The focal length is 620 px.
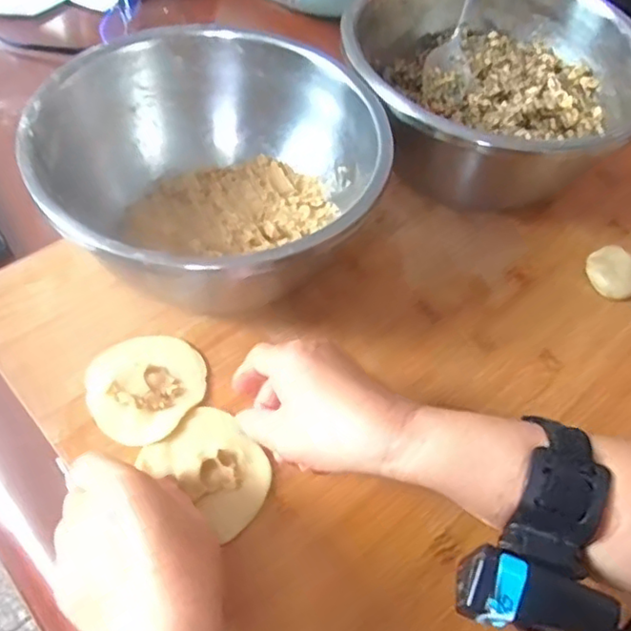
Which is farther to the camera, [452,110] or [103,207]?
[452,110]

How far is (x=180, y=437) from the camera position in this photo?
0.39 m

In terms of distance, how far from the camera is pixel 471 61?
0.57 m

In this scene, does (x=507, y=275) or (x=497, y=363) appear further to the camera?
(x=507, y=275)

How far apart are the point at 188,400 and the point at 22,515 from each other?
0.12m

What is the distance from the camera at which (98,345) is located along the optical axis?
42.5cm

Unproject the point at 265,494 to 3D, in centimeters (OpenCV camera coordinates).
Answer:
(-3.1, 11.0, 37.3)

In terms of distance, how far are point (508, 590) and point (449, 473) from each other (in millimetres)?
58

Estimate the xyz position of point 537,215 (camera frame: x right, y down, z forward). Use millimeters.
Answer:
(189, -85, 530)

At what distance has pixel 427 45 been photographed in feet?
1.97

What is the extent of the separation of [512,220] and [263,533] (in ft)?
1.10

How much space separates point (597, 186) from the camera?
55.8 cm

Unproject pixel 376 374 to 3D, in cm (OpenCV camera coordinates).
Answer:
(4.4, 4.2, 44.1)

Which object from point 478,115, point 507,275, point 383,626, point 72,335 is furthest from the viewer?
point 478,115

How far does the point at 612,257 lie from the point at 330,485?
29.0 centimetres

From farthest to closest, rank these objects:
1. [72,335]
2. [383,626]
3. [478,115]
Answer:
[478,115]
[72,335]
[383,626]

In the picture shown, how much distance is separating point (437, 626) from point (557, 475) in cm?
12.2

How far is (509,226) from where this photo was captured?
1.712 ft

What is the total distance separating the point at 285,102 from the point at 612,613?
1.352ft

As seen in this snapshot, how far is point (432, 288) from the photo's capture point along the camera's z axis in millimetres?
476

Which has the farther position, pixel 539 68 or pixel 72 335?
pixel 539 68

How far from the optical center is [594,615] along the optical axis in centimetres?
28.0

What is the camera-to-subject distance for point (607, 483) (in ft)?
0.92
